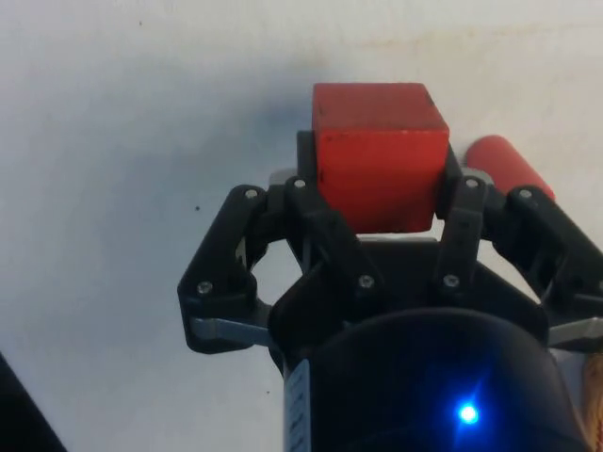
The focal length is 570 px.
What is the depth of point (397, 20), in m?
0.305
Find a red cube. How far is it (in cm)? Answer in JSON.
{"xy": [379, 155], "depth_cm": 19.0}
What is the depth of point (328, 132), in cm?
18.6
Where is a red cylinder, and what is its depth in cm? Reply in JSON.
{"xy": [505, 164], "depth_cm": 32.4}
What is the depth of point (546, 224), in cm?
16.9
